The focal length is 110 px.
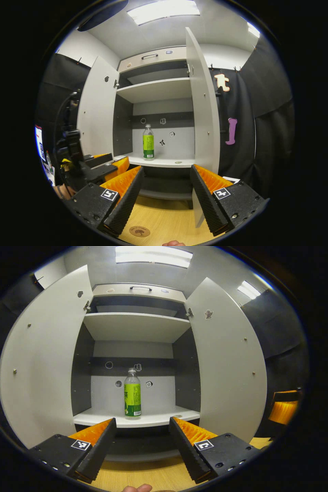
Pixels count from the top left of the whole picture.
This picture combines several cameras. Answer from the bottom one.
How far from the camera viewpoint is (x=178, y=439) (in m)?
0.103

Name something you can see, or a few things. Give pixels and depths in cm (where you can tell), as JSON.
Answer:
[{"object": "handle", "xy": [150, 289], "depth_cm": 42.3}, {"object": "clear bottle", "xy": [132, 395]}, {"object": "small round disc", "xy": [177, 415]}]

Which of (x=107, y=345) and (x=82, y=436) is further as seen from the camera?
(x=107, y=345)

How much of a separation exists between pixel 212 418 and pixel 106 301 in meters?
0.712

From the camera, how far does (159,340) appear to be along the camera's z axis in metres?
0.611

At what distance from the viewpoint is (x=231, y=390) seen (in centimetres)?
26.2

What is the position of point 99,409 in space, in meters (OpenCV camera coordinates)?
(-0.329, 0.240, 0.468)

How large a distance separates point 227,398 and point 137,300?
1.925ft

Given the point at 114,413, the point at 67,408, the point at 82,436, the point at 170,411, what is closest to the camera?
the point at 82,436

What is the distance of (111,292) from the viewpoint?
13.75 inches

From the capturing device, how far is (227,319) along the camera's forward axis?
263mm

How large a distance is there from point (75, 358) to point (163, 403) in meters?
0.508

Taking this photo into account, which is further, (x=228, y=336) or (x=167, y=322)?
(x=167, y=322)

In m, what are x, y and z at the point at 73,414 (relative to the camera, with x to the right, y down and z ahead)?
(-0.291, 0.173, 0.241)

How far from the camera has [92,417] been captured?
0.988 ft

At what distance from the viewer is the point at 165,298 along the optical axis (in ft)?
1.455

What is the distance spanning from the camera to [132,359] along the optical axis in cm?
56.4

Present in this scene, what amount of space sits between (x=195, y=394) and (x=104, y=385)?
1.438 feet
